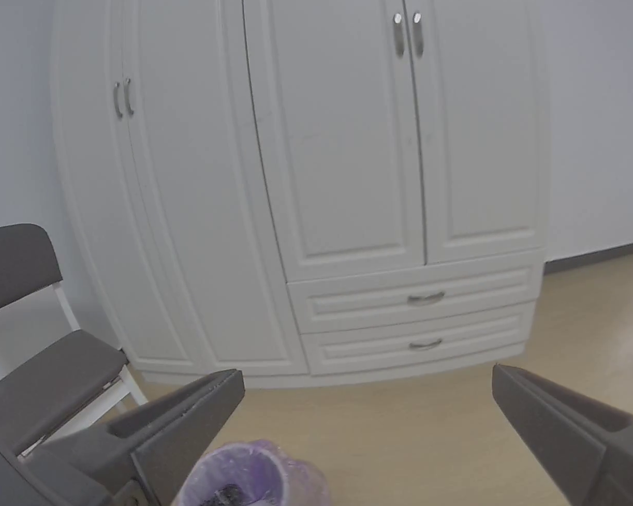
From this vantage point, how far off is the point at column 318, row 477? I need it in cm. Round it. Roughly 49 cm.
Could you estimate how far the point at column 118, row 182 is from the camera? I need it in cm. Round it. Approximately 74 cm.
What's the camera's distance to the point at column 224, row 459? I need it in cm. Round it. 51 cm, roughly.
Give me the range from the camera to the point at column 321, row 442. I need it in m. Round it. 0.72 m from the camera.
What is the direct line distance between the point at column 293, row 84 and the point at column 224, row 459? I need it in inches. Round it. Estimated: 35 in.
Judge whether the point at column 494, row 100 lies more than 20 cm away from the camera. yes
